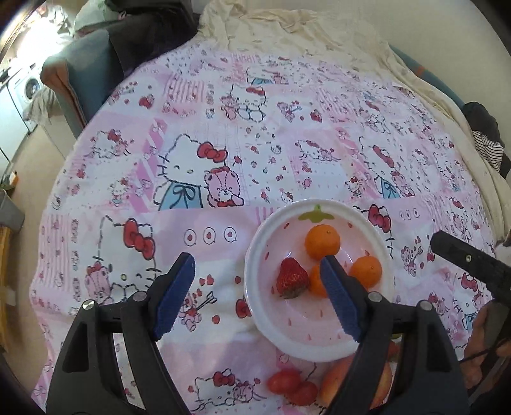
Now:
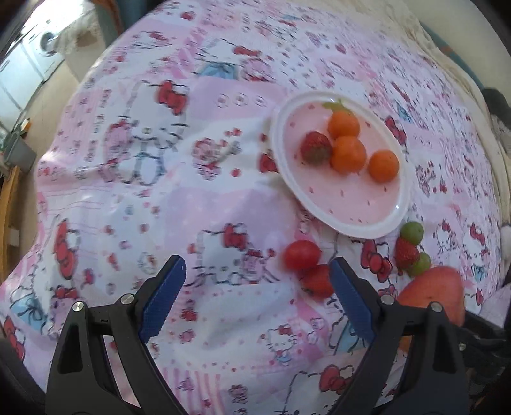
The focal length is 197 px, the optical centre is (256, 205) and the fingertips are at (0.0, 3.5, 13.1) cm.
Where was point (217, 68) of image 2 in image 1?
[180, 194]
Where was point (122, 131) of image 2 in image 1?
[100, 276]
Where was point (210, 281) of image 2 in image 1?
[210, 405]
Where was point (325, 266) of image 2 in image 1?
[306, 383]
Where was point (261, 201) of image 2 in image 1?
[243, 349]
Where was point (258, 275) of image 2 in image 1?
[248, 397]
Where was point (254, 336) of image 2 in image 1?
out of view
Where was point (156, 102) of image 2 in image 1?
[125, 245]
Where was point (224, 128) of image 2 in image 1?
[197, 273]
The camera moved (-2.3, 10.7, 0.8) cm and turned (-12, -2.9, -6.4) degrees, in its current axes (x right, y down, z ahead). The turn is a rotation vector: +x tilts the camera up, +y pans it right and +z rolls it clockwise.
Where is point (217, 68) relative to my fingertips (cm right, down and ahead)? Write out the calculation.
Match in image 1: (180, 194)
Lens distortion: too large to triangulate
Depth ~ 20.2 cm
Right of the camera ~ -4.9 cm
Down from the camera ~ -17.3 cm
From the fingertips = (right, down, depth) - fingertips = (-4.9, -17.3, 20.2) - (0.0, 3.5, 13.1) = (-4.9, -20.8, 7.1) cm
Between the fingers? no
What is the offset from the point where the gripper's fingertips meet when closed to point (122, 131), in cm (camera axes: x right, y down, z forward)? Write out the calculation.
Match in image 1: (100, 276)
Lens distortion: too large to triangulate
Depth ~ 17.0 cm
Right of the camera ~ -14.9 cm
Down from the camera ~ -8.2 cm
From the fingertips = (right, down, depth) - fingertips = (-14.9, -8.2, 17.0) - (0.0, 3.5, 13.1) = (-14.9, -11.7, 3.9) cm
Between the fingers? no
